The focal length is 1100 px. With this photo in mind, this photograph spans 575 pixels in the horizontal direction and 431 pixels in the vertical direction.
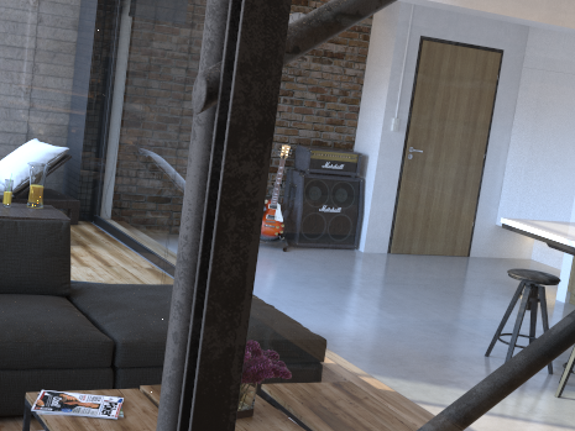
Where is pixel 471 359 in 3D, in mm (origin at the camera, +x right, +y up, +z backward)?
(124, -97, -726)

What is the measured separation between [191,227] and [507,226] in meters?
0.21

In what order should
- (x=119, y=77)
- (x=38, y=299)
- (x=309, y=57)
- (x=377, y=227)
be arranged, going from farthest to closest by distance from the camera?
(x=119, y=77) → (x=38, y=299) → (x=377, y=227) → (x=309, y=57)

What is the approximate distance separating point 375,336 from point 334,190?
0.10 m

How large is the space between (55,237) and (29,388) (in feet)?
3.02

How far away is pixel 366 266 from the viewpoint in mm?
674

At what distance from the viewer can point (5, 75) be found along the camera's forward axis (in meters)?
6.66

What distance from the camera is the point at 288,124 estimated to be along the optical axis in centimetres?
63

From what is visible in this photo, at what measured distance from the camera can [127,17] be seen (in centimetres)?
671

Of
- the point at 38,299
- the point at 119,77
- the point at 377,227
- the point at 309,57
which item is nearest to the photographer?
the point at 309,57

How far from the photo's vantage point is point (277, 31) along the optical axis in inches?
24.0

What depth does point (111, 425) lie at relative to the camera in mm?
3655

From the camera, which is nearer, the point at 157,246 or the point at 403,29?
the point at 403,29

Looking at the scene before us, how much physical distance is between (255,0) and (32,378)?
414cm

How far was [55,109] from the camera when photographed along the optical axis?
674cm

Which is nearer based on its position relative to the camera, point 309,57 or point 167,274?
point 309,57

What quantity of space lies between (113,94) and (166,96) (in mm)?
313

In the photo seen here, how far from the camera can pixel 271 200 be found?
0.64 meters

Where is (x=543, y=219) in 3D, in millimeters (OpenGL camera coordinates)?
(173, -2, -730)

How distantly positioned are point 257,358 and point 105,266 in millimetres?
6393

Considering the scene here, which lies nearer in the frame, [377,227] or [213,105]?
[213,105]

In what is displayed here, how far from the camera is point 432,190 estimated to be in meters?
0.68

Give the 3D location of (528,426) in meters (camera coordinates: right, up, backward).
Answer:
(0.17, -0.15, -0.76)
